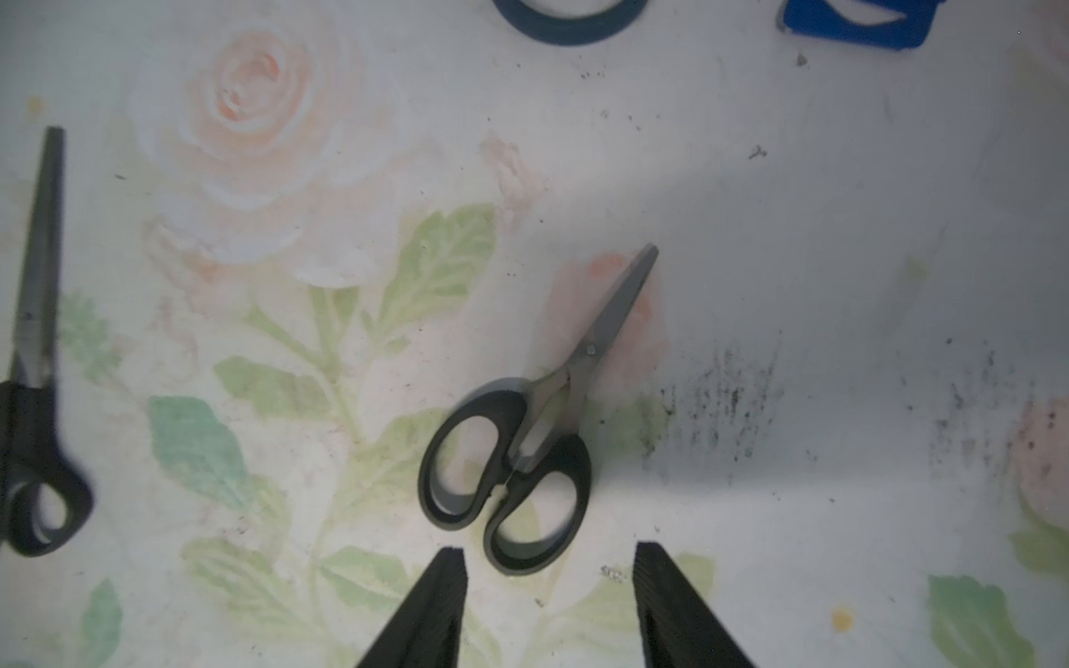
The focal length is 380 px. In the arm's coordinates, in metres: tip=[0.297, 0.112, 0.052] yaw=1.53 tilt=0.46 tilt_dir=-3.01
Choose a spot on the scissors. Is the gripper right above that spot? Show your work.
Scissors: at (514, 409)
Spot straight below the gripper: (547, 490)
Offset right in the image ~ -0.012 m
Offset up in the image ~ 0.028 m
Image right, in the arm's axes = (cos(yaw), sin(yaw)) = (cos(1.53), sin(1.53)) = (0.041, 0.999)
Image up, in the arm's axes = (-sin(yaw), cos(yaw)) = (-0.999, 0.041)
Move = offset right * image right + offset up * image up = -0.012 * (0.041, 0.999) + 0.028 * (-0.999, 0.041) = (-0.028, -0.011) m
Target = tip + move = (0.297, 0.112) + (-0.028, -0.011) = (0.269, 0.101) m
Distance to move = sqrt((-0.028)**2 + (-0.011)**2) = 0.030 m
Lined up (within 0.02 m)? 0.030 >= 0.02, so no
